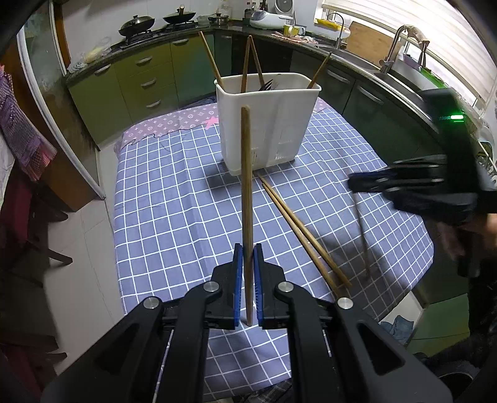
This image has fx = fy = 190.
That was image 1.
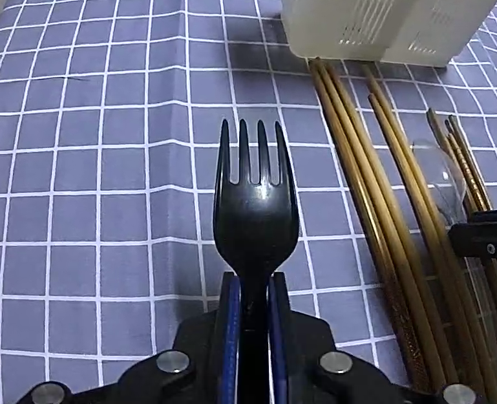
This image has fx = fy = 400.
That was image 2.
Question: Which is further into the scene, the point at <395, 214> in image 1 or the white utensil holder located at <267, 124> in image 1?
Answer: the point at <395, 214> in image 1

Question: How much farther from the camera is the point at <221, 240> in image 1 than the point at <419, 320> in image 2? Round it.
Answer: 9 centimeters

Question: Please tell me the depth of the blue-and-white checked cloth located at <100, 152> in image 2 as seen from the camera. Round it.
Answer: approximately 21 centimeters

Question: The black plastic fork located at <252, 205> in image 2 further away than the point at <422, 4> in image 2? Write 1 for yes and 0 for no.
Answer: 0

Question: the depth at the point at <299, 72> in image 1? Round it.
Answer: approximately 87 centimeters

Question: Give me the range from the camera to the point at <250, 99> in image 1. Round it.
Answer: approximately 21 centimeters

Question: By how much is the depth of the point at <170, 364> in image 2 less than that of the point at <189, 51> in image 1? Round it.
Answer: 112 centimeters

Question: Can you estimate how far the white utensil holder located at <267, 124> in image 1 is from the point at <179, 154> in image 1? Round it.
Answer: approximately 20 centimeters

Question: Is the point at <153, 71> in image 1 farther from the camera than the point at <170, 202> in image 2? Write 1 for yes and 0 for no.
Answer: 1

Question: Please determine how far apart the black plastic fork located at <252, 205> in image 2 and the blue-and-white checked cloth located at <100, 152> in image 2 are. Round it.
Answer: approximately 12 centimeters

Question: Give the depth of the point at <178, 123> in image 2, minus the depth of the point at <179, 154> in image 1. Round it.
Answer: -14 centimeters

